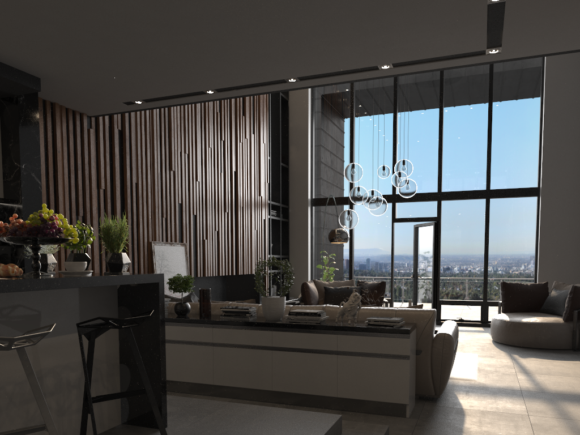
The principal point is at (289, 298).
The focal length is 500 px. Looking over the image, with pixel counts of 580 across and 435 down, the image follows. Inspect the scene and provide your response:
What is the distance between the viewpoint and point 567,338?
6700mm

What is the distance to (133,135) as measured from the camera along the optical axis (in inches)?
215

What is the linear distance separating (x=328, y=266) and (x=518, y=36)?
24.0ft

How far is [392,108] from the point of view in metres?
9.69

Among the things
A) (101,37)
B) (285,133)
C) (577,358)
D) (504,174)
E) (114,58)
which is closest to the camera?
(101,37)

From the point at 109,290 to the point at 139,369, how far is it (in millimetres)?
579

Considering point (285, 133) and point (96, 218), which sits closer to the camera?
point (96, 218)

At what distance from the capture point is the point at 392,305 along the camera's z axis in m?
9.86

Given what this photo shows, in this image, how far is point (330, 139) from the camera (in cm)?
1019

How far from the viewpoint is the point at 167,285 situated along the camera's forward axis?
19.7 ft

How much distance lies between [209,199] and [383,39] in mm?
4198

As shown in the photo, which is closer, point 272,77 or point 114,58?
point 114,58

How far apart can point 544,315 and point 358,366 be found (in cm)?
476

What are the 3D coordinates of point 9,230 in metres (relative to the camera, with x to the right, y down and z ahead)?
(-1.34, -0.32, 2.37)

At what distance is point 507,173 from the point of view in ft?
29.7

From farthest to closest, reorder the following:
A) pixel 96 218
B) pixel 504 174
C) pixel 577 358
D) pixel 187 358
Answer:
pixel 504 174, pixel 577 358, pixel 96 218, pixel 187 358

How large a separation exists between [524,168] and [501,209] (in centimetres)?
80

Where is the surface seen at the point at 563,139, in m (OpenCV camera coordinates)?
(4.66, -2.71, 8.45)

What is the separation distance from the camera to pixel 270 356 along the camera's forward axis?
4237 millimetres

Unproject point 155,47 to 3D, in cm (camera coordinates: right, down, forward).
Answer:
(-90, -168, 332)

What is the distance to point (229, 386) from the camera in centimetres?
443

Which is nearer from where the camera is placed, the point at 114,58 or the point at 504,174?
the point at 114,58

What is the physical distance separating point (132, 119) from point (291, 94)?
548 cm
